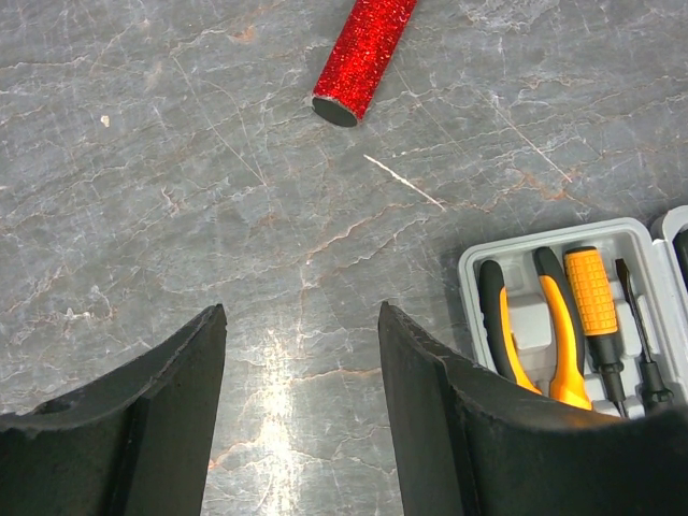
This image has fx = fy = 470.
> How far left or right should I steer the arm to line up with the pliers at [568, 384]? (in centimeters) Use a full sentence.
The left/right displacement of the pliers at [568, 384] relative to the tool tip is 16.0 cm right.
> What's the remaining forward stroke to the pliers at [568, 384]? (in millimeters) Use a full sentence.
The axial distance from the jaws to the pliers at [568, 384] is 39 mm.
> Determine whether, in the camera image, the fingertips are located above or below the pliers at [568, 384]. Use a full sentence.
The fingertips appear above the pliers at [568, 384] in the camera image.
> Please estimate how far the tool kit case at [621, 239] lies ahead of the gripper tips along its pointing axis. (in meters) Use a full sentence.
Only counting the approach direction, the tool kit case at [621, 239] is forward of the fingertip plane by 0.116 m.
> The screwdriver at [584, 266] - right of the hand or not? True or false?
true
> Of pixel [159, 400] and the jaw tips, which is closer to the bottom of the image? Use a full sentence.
Pixel [159, 400] is closer to the bottom edge than the jaw tips.
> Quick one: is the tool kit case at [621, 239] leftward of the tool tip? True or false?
false
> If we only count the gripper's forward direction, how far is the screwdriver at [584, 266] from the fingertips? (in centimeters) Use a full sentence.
Measured along the approach axis, the fingertips are short of the screwdriver at [584, 266] by 10.0 cm.
